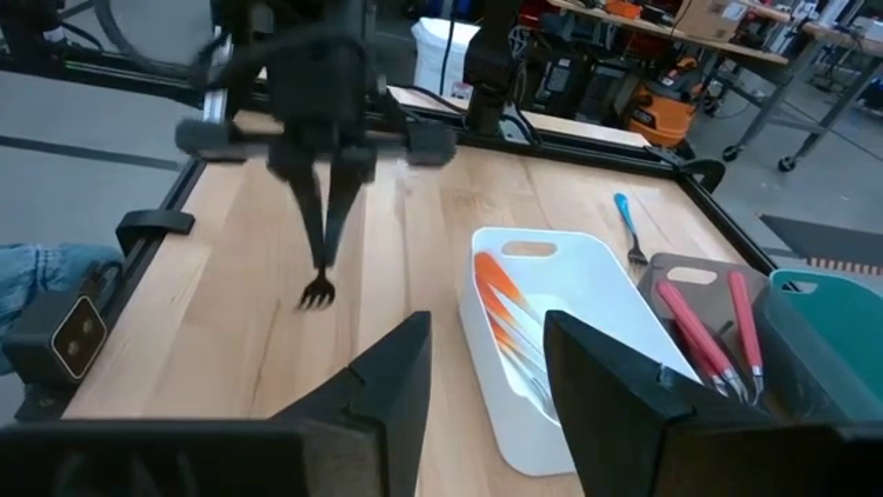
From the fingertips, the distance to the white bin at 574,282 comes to 361 millimeters.
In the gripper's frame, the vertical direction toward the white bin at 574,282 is down.
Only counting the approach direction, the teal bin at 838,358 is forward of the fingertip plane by 227 millimeters.
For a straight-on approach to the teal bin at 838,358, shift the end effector 326 millimeters right and 164 millimeters down.
